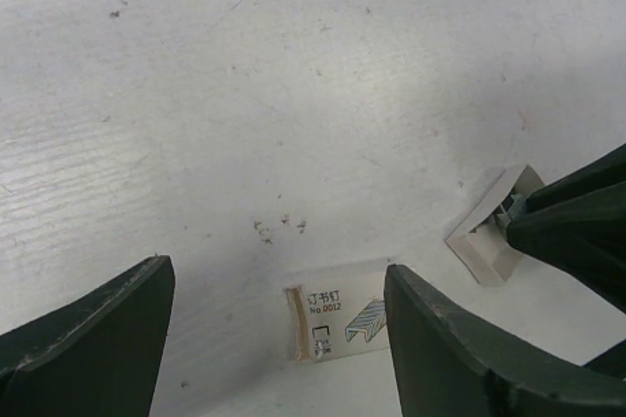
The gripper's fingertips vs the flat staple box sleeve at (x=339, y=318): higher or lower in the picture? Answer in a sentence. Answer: The gripper's fingertips are higher in the picture.
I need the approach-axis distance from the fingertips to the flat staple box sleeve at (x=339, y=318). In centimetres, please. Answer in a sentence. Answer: That'd be 1.6 centimeters.
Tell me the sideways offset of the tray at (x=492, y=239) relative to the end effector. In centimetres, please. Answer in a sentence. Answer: My estimate is 9.3 centimeters to the right.
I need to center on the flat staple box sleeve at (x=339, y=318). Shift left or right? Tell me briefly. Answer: My answer: right.
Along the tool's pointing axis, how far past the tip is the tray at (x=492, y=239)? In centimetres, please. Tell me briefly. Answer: 6.4 centimeters from the fingertips.
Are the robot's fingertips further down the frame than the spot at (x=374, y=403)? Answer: No.
